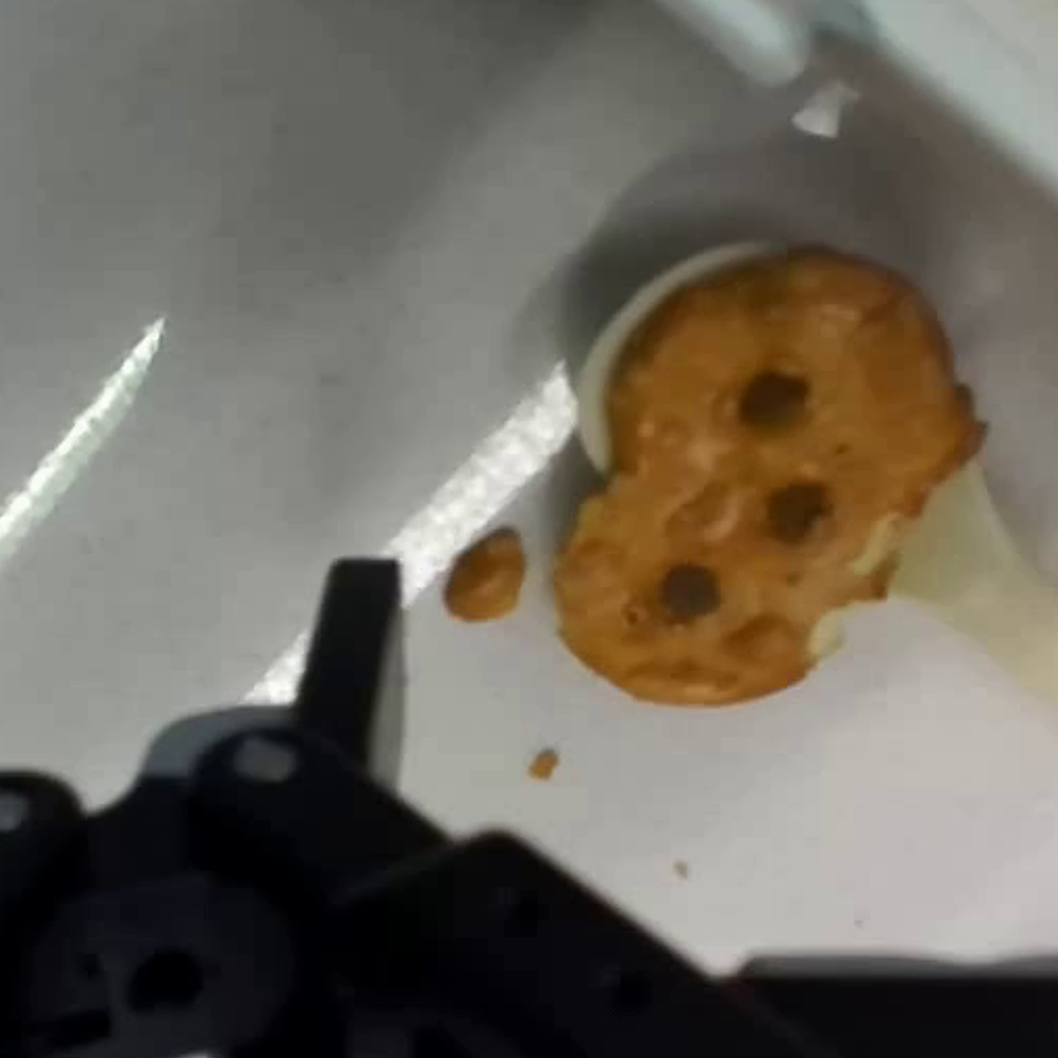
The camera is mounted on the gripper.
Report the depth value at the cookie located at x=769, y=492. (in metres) ~0.172 m
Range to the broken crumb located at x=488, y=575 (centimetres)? ~18.5 cm
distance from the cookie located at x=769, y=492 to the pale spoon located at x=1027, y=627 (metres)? ~0.046 m
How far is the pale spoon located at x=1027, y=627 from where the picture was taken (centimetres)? ~19.4 cm
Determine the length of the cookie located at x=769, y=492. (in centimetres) ~5.9 cm
